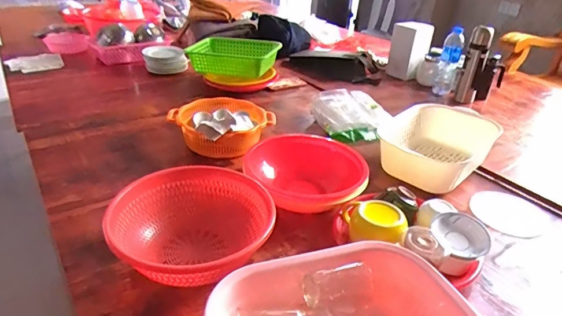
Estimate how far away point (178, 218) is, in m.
0.604
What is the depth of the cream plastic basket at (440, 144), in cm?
97.1
